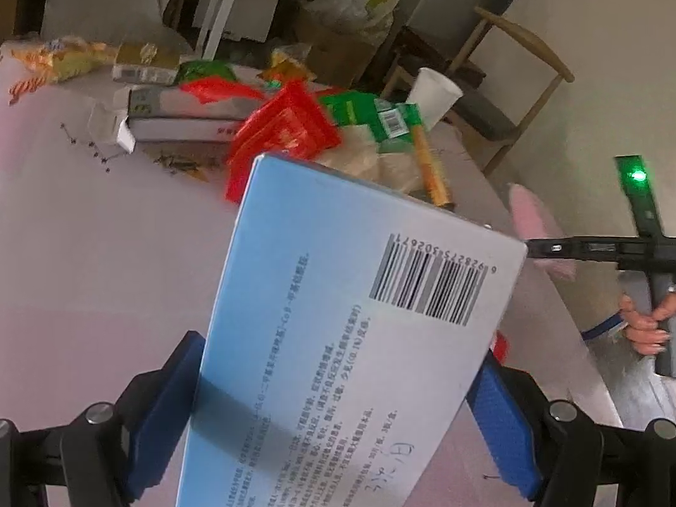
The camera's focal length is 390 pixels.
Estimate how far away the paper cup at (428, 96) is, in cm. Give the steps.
Real size ≈ 6.2 cm
Endpoints: (414, 83), (446, 111)
Size in the image = sqrt((446 - 414)^2 + (111 - 83)^2) = 43 px
Depth = focal length * real size / size in the image = 390 * 6.2 / 43 = 56.2 cm
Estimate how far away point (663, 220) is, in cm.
103.2
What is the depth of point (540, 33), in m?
1.467
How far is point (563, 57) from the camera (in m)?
1.372
